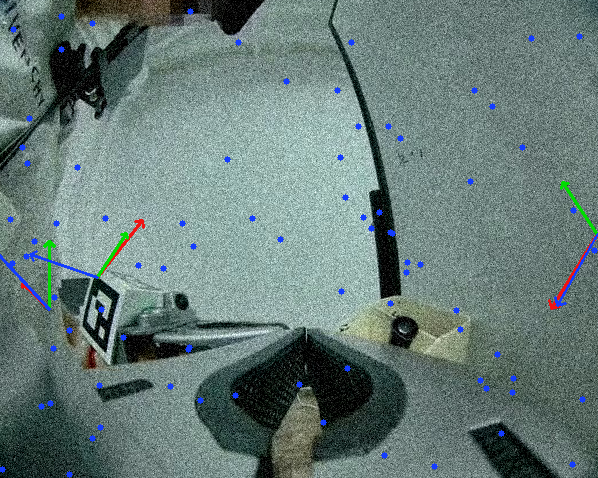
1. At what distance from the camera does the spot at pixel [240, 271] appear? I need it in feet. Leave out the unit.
4.1
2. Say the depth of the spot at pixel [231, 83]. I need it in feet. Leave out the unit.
4.4
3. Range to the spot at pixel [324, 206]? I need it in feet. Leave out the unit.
4.4
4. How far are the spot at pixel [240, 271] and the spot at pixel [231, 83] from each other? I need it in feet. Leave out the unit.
6.0
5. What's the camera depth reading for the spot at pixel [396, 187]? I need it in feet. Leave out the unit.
0.8
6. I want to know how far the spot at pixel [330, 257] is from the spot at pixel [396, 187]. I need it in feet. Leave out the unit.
3.7
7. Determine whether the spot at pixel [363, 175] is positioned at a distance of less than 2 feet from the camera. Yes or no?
No.
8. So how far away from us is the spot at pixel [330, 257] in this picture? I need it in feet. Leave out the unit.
4.3
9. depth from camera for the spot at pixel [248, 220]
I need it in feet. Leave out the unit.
4.2
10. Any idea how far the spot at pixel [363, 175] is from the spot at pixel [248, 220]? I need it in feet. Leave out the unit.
3.4
